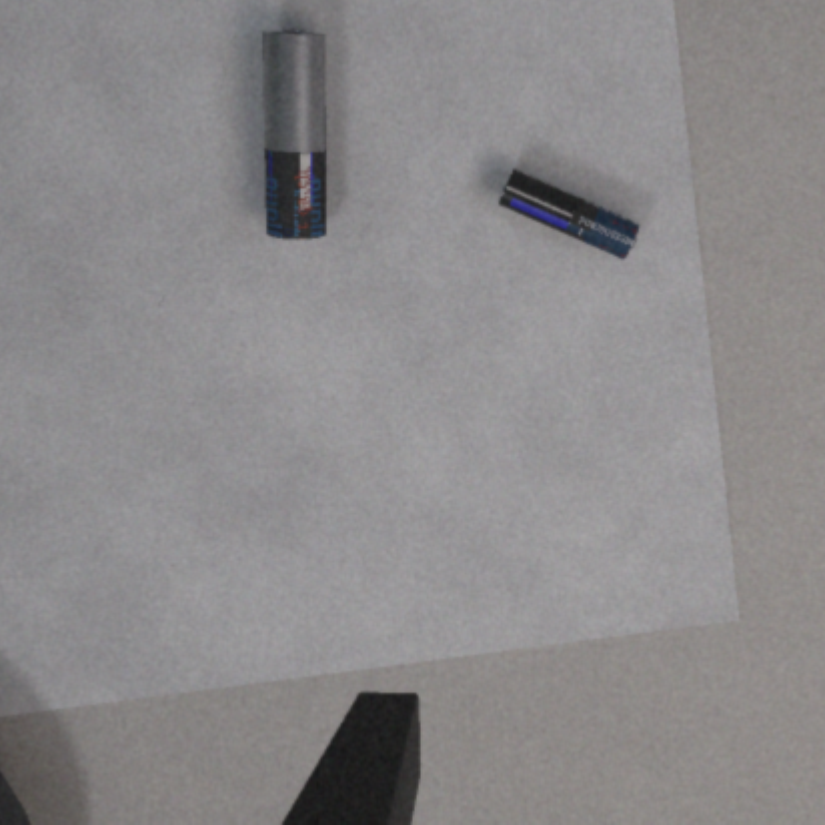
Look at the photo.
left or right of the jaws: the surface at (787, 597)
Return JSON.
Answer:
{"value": "right"}
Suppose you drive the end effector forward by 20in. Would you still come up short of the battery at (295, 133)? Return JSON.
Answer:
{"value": false}
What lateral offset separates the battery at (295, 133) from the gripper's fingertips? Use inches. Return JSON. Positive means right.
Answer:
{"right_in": -4.1}
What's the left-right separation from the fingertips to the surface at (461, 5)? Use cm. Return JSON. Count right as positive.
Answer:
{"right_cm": -4.7}
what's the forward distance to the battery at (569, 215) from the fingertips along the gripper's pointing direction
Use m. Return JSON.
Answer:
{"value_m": 0.298}
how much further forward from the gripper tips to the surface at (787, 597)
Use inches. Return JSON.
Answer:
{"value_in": 12.4}
